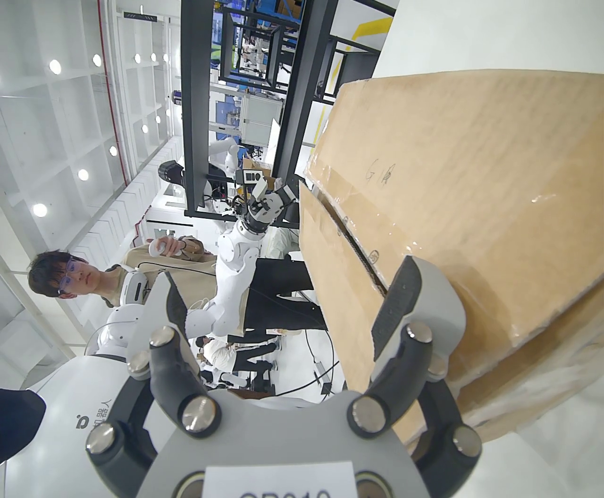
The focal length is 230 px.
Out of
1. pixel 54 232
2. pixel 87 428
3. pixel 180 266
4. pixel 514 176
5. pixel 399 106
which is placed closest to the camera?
pixel 514 176

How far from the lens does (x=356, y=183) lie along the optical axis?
202 mm

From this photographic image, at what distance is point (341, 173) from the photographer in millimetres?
231

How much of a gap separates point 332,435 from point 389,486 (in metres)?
0.014

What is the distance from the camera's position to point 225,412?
5.7cm

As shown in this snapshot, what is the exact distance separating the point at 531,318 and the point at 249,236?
1.761ft

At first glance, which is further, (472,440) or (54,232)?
(54,232)

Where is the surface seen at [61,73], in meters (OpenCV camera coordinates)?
(-3.585, -2.725, 3.065)

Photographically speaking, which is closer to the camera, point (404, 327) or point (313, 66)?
point (404, 327)

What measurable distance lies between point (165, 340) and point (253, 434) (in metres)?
0.041

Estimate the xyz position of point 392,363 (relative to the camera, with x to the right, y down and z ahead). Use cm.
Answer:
(2.8, 3.3, 6.6)

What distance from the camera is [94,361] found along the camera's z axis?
0.415 metres

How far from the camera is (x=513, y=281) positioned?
76 millimetres

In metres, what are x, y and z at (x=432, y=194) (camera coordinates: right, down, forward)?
(0.074, -0.030, 0.121)

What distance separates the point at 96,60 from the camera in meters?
3.659

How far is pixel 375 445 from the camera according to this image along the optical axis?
1.97 inches

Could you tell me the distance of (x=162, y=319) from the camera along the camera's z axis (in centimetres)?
8.6

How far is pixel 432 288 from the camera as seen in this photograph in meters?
0.080

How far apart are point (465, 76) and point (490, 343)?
0.130 meters

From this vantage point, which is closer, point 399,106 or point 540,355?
point 540,355

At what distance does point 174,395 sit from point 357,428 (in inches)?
1.90

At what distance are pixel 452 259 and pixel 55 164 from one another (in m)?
5.199

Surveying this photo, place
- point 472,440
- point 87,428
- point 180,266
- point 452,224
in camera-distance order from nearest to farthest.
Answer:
point 472,440 → point 452,224 → point 87,428 → point 180,266
